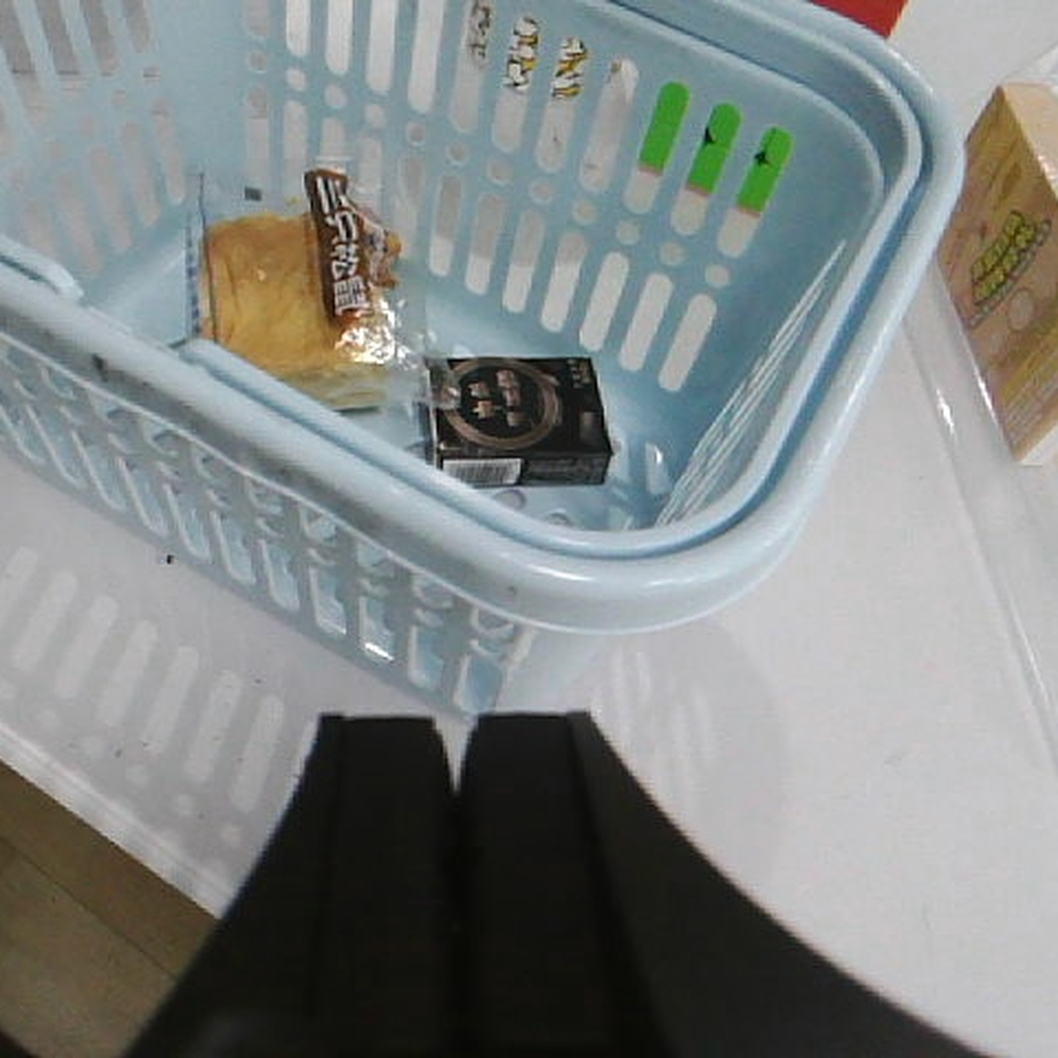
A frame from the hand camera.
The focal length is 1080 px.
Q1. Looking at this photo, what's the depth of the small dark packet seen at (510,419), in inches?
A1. ~17.1 in.

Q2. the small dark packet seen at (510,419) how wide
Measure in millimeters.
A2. ~71 mm.

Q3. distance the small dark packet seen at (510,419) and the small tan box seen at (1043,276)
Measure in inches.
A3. ~9.3 in.

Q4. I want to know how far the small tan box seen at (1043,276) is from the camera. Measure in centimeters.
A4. ~46.0 cm.

